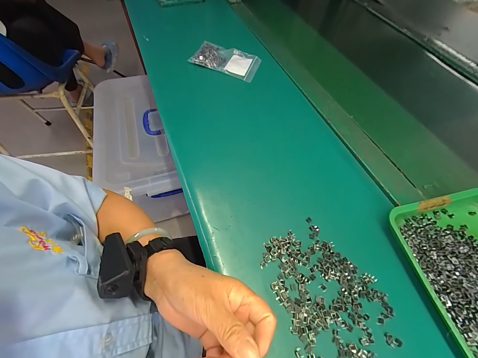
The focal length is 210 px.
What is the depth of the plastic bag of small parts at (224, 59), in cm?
50.3
